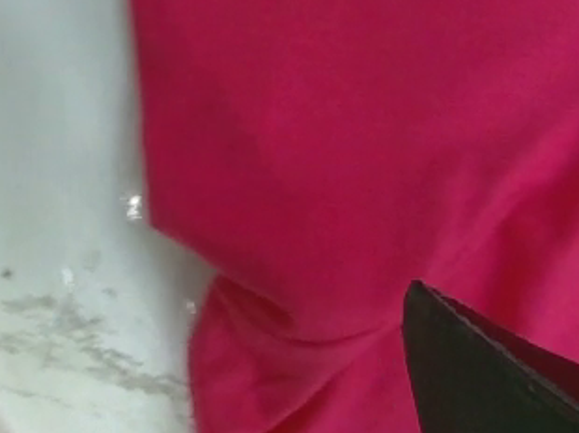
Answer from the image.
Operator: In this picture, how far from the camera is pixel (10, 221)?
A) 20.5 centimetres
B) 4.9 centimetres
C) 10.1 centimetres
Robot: A)
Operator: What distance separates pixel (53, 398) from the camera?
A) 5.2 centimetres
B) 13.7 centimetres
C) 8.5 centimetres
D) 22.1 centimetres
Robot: D)
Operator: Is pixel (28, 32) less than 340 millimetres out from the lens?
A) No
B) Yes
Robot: B)
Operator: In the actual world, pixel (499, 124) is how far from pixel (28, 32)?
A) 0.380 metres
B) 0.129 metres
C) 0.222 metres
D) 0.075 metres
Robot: B)
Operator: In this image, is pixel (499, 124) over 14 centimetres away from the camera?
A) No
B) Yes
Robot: B)
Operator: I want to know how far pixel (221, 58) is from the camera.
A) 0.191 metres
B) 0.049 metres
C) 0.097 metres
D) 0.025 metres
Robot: A)
